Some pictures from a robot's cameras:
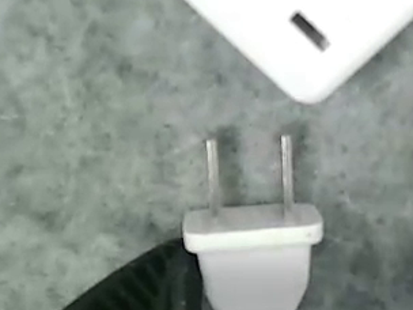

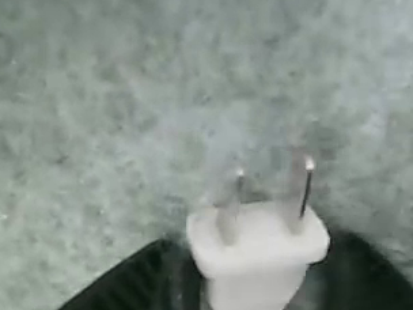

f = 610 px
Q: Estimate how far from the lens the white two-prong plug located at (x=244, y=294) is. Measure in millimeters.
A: Around 111 millimetres
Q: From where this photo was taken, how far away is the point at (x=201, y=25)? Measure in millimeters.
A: Around 103 millimetres
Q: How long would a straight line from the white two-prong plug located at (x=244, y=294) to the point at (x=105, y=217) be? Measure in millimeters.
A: Around 30 millimetres
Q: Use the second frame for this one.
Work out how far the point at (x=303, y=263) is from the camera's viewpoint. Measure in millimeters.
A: Around 109 millimetres
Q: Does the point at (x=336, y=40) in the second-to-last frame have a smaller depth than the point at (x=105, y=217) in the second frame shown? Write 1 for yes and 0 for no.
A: 1
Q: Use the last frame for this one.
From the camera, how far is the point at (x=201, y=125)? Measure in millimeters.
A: Around 111 millimetres
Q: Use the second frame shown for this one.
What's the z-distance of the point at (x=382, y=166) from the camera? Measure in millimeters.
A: Around 112 millimetres
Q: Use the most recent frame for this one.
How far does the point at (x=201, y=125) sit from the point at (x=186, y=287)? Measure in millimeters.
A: Around 30 millimetres
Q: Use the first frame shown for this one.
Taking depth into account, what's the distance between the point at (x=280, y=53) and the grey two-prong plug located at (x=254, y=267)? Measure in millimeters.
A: Around 42 millimetres
